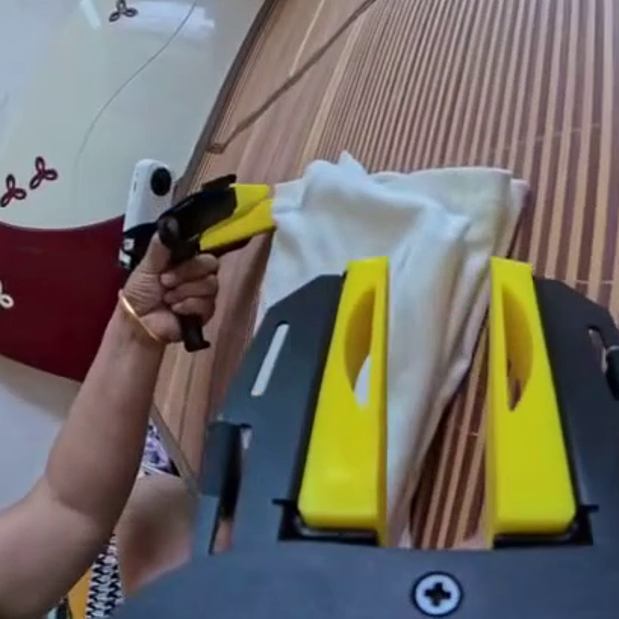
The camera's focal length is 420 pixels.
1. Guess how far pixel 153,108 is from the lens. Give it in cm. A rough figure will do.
119 cm
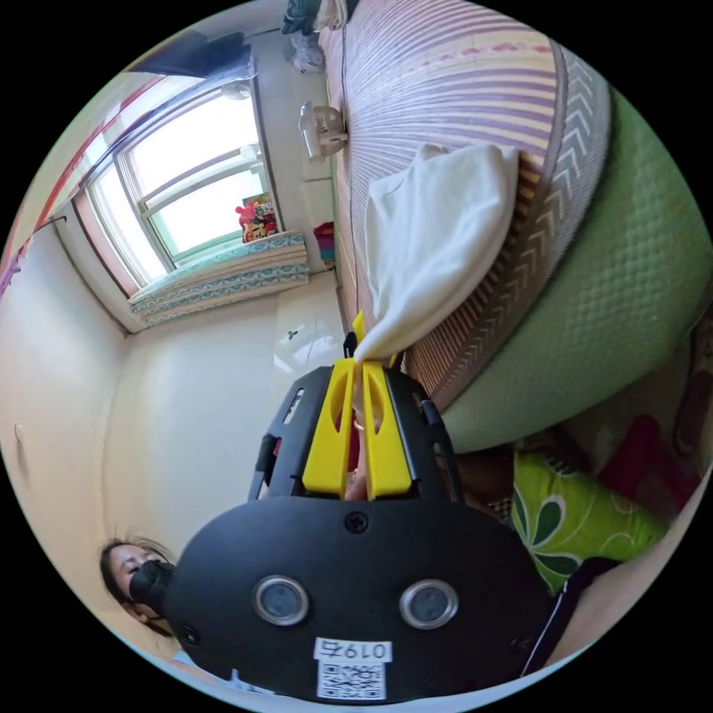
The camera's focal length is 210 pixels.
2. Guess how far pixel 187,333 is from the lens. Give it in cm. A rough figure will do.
181 cm
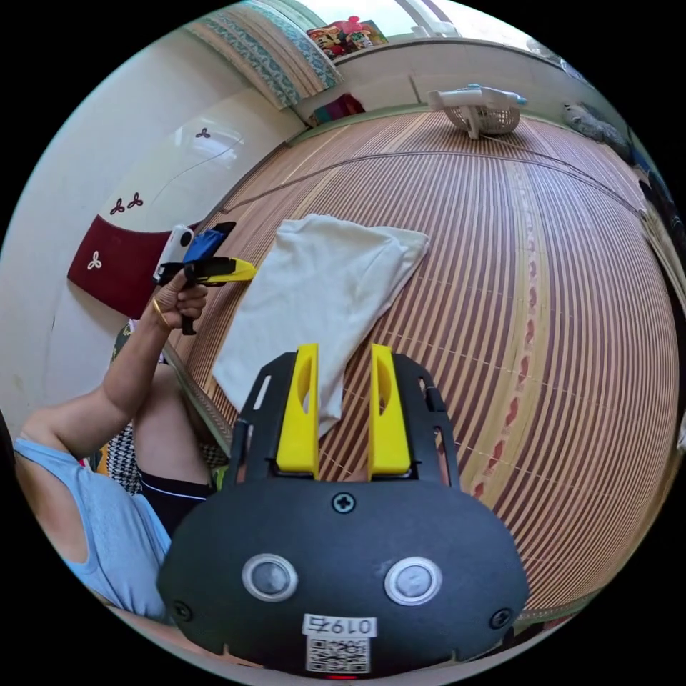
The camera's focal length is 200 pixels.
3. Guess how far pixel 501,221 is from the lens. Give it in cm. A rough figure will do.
18 cm
